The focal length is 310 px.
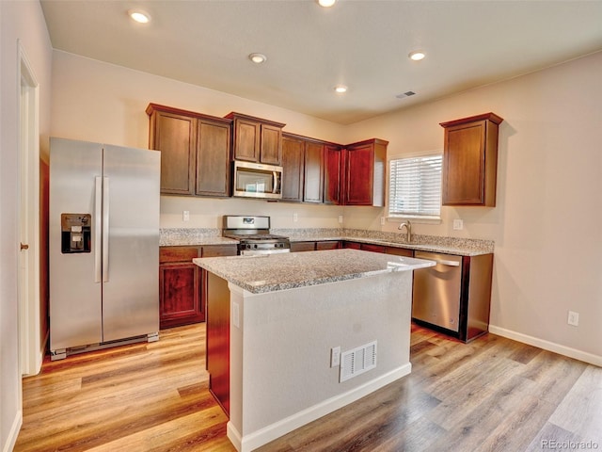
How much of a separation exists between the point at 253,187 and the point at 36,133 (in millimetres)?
2201

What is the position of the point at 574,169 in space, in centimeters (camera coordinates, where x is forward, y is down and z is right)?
(295, -54, 259)

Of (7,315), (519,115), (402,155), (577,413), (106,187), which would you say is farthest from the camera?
(402,155)

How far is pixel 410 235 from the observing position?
14.2ft

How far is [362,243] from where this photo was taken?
4387mm

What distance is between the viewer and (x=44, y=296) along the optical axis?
8.87 ft

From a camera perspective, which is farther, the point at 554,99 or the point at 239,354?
the point at 554,99

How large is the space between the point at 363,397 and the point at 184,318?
2132 millimetres

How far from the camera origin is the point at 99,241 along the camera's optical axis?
8.93 feet

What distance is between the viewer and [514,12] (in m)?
2.31

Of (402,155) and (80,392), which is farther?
(402,155)

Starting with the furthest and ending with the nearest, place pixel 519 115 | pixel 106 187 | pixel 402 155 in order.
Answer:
1. pixel 402 155
2. pixel 519 115
3. pixel 106 187

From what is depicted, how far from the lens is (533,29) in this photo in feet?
8.20

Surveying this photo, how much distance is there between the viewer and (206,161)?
372 centimetres

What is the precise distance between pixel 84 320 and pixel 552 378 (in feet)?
13.0

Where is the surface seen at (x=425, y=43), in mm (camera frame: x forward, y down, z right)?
(2762, -1613, 1105)

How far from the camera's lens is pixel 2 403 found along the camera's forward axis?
1542 mm

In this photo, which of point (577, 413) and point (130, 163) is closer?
point (577, 413)

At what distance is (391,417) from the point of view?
1.98 metres

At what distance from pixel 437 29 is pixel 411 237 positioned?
2545 millimetres

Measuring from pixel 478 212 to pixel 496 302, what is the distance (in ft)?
3.41

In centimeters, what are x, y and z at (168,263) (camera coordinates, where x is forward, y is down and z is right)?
(330, 39, -140)

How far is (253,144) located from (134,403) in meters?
2.99
